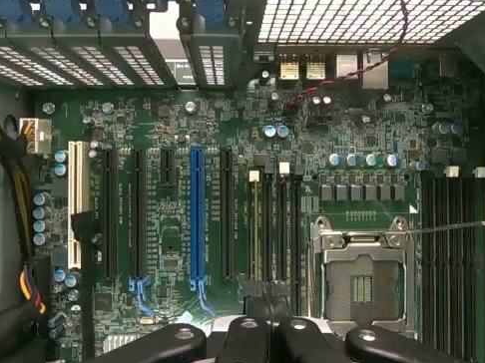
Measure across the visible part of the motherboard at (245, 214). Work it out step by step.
Physical size ≈ 31.5 cm
Edge pixels: (36, 218), (479, 210)
Apparent size = √((479 - 36)² + (218 - 210)²) = 443 px
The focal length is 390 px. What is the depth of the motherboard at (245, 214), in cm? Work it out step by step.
Distance = focal length × physical size / apparent size = 390 × 31.5 / 443 = 27.7 cm
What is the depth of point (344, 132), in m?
0.28
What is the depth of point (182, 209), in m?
0.28
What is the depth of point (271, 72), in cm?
27.8
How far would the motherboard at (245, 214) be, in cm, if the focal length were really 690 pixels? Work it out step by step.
Distance = focal length × physical size / apparent size = 690 × 31.5 / 443 = 49.1 cm
